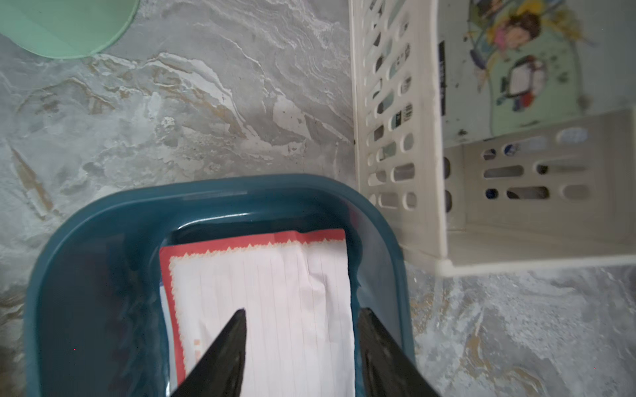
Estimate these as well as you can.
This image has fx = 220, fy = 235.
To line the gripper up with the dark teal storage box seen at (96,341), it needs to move 11 centimeters left.
